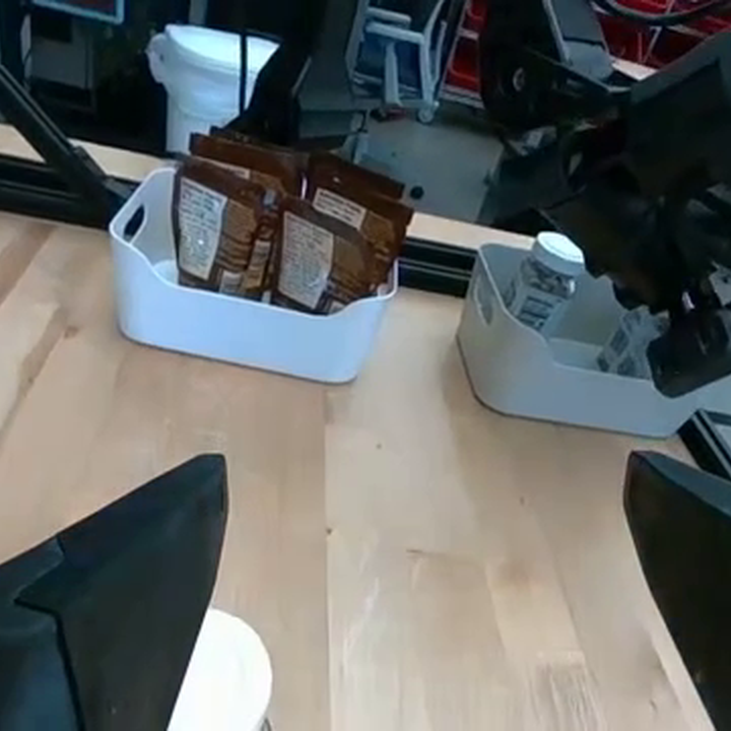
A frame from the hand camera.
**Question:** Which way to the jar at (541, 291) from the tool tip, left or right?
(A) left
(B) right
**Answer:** (B) right

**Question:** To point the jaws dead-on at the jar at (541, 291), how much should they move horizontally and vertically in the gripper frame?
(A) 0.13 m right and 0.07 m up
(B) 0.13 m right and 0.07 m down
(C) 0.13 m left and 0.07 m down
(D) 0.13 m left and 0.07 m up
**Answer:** (B) 0.13 m right and 0.07 m down

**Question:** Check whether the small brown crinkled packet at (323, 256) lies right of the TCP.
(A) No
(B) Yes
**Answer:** (A) No

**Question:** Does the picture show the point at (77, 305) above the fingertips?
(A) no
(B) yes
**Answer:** (B) yes

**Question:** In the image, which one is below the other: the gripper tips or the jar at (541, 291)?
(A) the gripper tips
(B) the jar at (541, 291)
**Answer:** (A) the gripper tips

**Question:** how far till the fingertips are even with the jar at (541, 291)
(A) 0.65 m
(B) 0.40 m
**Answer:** (B) 0.40 m

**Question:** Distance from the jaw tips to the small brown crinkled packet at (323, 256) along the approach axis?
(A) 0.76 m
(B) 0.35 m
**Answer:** (B) 0.35 m

